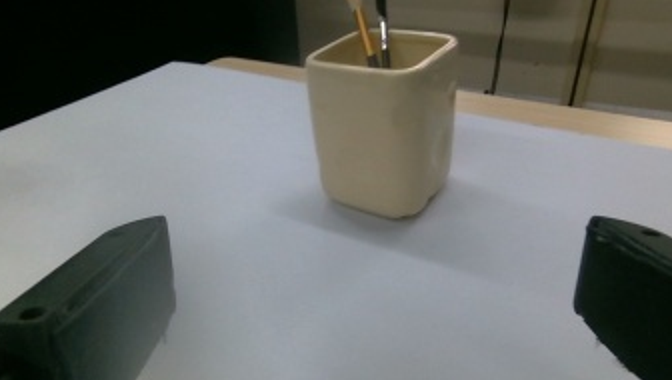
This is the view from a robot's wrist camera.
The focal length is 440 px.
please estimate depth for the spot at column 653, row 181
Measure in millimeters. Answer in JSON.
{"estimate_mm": 323}
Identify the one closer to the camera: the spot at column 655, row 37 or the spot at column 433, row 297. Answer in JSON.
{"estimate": "spot at column 433, row 297"}
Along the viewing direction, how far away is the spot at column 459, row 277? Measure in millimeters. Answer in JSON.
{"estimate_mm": 260}
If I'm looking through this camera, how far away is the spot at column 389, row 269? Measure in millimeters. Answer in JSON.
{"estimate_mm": 272}
